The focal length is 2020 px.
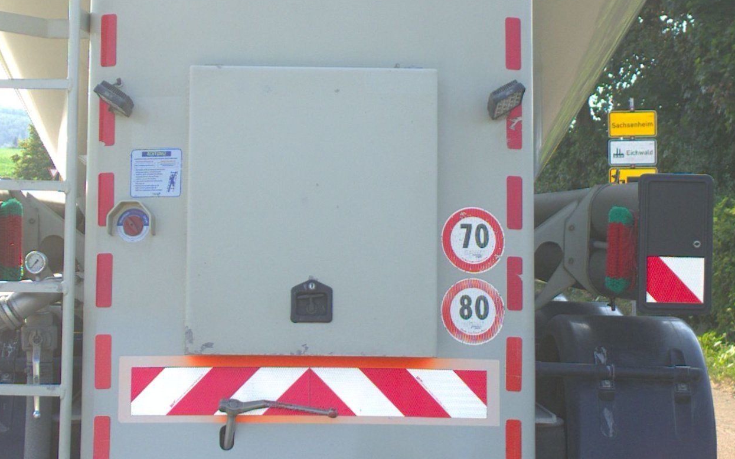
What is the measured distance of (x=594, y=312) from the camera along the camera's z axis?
8.01 m

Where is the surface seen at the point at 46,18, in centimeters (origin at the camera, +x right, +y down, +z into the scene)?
(-106, -70, 669)

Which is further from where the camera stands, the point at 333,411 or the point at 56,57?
the point at 56,57

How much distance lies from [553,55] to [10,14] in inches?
71.1

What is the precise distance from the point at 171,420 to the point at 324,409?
443 millimetres

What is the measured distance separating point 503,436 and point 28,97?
243 cm

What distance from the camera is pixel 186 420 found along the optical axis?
19.1ft

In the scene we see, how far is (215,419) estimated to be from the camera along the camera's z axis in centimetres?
581

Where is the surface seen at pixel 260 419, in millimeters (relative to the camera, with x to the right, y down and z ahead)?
(-310, 545, 5815)

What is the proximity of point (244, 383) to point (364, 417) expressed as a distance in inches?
14.2

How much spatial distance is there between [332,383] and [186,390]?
423 millimetres

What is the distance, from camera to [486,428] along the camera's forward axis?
5.91m

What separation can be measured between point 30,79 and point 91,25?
504mm

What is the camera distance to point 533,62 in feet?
20.0

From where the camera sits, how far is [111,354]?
589 centimetres

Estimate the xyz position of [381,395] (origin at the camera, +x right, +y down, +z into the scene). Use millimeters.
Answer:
(41, 479, 5863)

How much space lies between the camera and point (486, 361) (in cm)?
596

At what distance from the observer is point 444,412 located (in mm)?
5882

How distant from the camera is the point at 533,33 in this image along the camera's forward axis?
20.0 feet

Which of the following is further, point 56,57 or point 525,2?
point 56,57
